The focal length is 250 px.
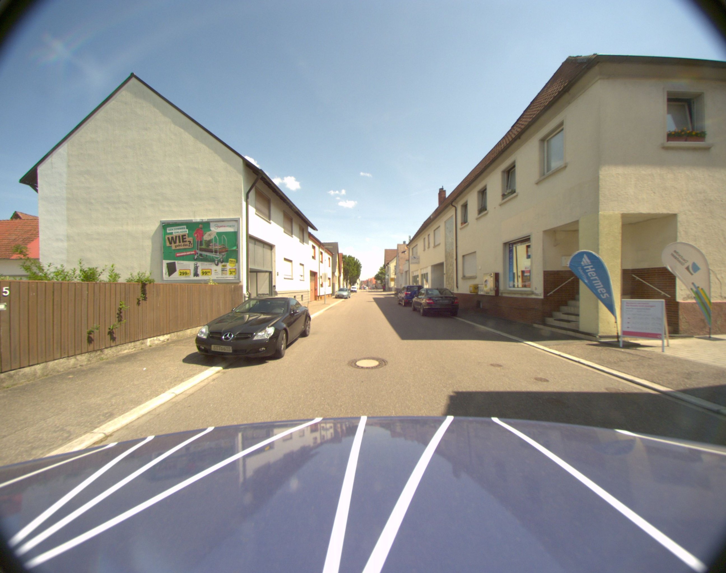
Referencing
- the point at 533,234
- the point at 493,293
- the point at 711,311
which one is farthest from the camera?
the point at 493,293

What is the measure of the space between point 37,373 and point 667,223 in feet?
45.9

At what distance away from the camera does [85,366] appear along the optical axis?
4908mm

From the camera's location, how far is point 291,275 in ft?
60.8

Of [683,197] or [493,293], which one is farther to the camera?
[493,293]

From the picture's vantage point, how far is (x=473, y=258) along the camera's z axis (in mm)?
14235

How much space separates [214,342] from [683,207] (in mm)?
11664

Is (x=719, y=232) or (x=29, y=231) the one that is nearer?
(x=719, y=232)

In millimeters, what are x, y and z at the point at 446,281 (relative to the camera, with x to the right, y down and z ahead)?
(6082, -552, 18894)

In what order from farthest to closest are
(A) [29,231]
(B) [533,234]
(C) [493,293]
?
1. (A) [29,231]
2. (C) [493,293]
3. (B) [533,234]

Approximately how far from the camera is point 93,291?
5.07 m

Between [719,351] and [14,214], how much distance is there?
46436 millimetres

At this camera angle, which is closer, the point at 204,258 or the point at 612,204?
the point at 612,204

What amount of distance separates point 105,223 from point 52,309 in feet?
34.3

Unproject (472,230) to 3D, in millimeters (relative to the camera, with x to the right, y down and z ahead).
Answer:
(5973, -3258, 14031)

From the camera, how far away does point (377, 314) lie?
14.7m

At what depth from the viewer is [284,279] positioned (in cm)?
1673

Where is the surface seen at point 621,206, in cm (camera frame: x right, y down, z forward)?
(647, -207, 642)

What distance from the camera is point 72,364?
4741mm

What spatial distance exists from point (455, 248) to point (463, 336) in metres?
9.79

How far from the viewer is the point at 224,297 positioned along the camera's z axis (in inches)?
386

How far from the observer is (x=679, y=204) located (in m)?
6.49

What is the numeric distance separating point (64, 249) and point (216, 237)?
25.1ft
